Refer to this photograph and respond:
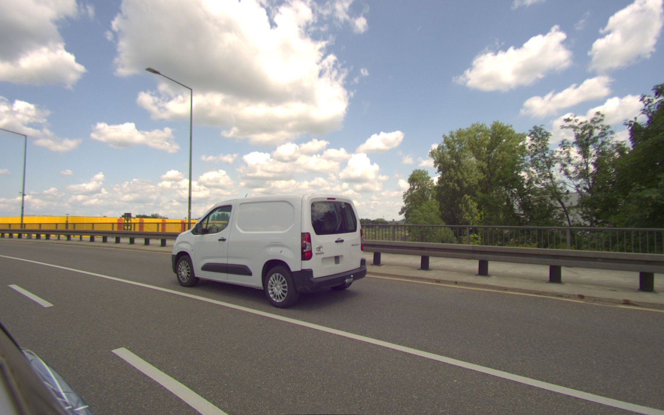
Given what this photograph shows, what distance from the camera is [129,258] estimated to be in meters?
12.3

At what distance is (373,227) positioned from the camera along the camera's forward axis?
463 centimetres

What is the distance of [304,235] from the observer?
16.6 feet

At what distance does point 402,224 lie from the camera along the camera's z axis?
5.95 meters

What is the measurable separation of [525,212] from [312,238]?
36.5 meters

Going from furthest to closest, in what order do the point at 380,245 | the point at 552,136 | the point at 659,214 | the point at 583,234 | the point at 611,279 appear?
the point at 552,136 → the point at 583,234 → the point at 659,214 → the point at 611,279 → the point at 380,245

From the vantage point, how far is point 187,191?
19.2 metres

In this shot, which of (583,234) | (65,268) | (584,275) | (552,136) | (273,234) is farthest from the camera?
(552,136)

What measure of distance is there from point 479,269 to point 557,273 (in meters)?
1.59

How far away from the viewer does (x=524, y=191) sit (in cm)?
3296

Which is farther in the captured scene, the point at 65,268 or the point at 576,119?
the point at 576,119

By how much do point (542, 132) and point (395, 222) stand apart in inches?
1394

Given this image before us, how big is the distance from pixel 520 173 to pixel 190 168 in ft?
107

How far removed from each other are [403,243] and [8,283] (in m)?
8.93

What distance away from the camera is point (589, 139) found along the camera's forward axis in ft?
100

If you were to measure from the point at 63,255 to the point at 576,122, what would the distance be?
39.3 metres

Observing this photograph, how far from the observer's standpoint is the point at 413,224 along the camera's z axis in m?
5.64

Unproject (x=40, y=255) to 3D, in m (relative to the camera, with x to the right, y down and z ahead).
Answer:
(-11.28, 1.90, 13.61)

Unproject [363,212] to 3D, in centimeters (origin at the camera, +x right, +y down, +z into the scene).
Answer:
(49, 9, 457)

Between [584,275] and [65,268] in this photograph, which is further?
[65,268]

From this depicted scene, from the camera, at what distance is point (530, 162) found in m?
32.4

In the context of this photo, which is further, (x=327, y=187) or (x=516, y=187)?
(x=516, y=187)

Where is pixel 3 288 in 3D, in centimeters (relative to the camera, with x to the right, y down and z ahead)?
(-685, 169, 731)
